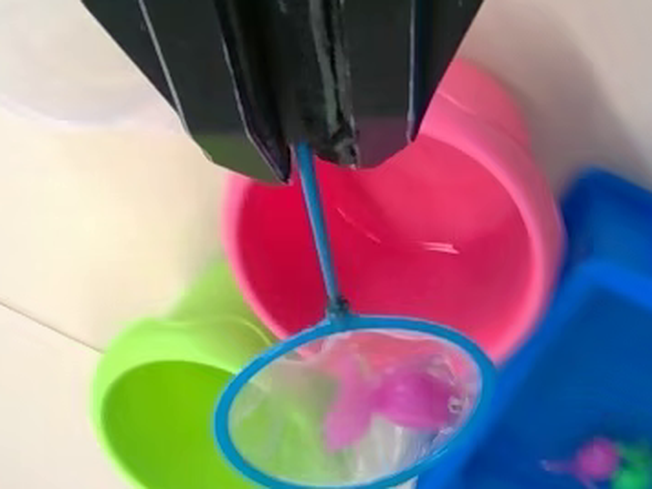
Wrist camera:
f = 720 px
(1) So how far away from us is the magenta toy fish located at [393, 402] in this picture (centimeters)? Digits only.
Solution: 20
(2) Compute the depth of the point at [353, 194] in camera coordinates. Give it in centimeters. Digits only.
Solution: 31
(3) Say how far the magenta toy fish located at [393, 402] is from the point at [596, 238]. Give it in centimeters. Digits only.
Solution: 9
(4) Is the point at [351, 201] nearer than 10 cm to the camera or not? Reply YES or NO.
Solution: NO
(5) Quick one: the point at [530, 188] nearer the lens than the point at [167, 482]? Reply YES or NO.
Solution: YES
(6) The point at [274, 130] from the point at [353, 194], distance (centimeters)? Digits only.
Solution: 23
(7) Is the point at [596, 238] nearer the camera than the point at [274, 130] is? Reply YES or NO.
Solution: NO
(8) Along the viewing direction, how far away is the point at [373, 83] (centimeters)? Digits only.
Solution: 7
